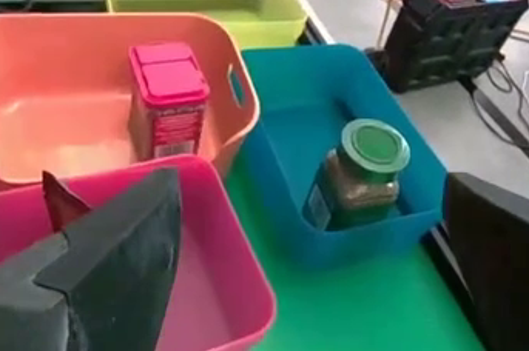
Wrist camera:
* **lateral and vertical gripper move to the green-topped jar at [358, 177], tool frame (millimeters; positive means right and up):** +45, -98
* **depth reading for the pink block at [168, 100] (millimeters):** 348
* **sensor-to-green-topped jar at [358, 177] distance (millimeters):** 314
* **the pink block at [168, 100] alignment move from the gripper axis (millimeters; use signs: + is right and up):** -81, -64
